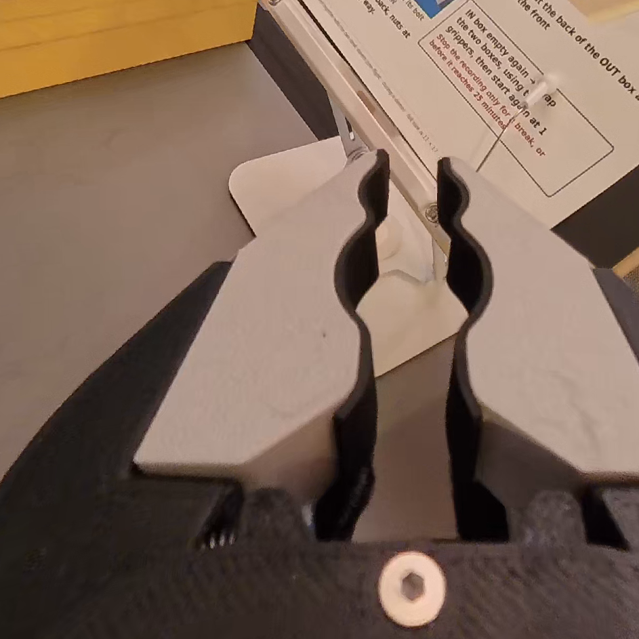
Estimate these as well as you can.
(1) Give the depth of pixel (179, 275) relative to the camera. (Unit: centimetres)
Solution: 43.7 centimetres
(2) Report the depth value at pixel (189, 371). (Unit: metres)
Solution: 0.082 metres
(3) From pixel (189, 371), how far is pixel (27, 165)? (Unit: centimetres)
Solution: 46.1 centimetres
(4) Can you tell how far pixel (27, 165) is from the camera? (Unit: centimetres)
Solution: 46.8 centimetres
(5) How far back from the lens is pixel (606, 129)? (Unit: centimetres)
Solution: 23.8 centimetres
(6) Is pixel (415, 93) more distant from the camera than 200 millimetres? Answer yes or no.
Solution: yes
